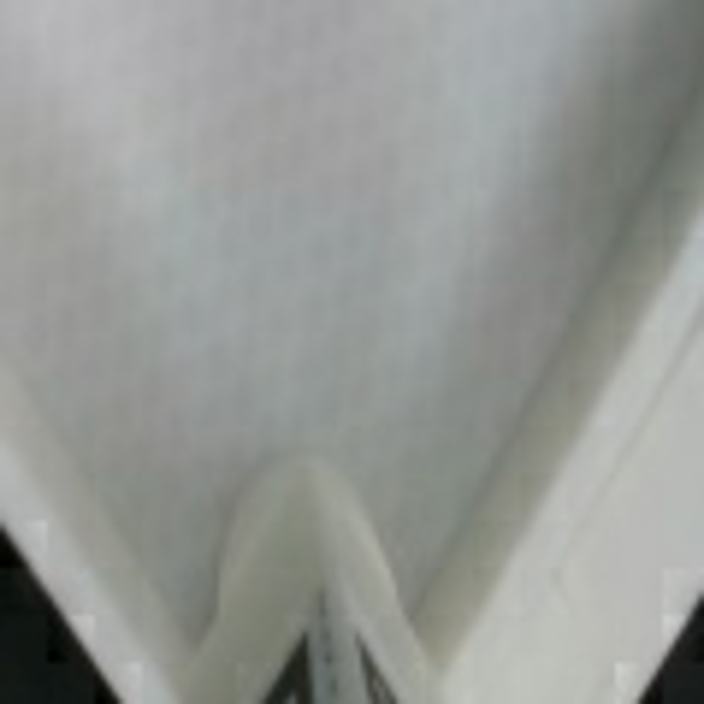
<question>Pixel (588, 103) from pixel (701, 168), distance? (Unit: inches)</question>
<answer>0.9 in</answer>
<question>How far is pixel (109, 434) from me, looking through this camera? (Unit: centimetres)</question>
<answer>17.9 cm</answer>
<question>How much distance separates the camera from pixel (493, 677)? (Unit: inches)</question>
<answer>6.6 in</answer>
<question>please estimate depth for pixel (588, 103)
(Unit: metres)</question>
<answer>0.187 m</answer>
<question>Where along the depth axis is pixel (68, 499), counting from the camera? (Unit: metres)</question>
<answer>0.164 m</answer>
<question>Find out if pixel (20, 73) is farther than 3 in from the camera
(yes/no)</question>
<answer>yes</answer>
